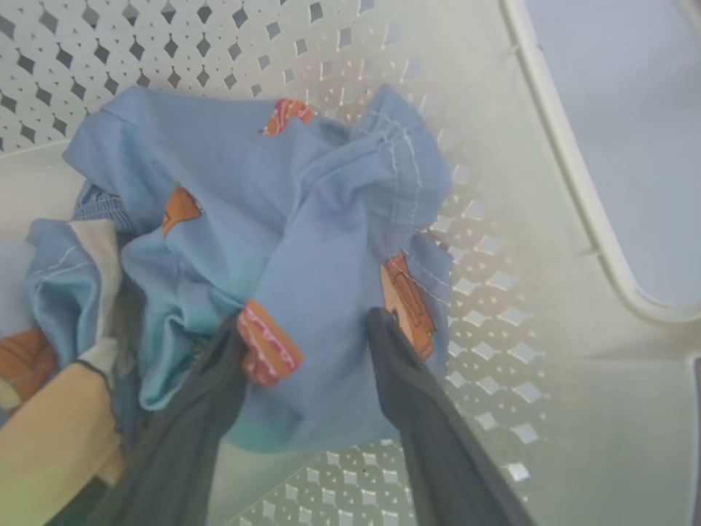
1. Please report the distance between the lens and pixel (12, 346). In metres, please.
It's roughly 0.09 m from the lens.
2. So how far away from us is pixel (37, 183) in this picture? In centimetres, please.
Estimated at 15 cm.
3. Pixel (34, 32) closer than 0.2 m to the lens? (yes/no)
yes
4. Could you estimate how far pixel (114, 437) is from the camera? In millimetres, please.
About 97 mm from the camera.
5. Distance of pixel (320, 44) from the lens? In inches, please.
It's roughly 5 in from the lens.
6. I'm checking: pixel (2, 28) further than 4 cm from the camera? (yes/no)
yes
